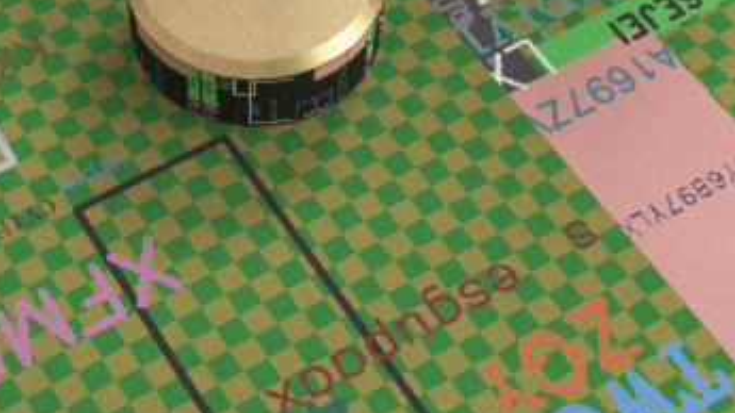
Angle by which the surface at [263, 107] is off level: 90°
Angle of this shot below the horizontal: 57°
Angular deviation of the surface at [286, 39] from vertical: 90°
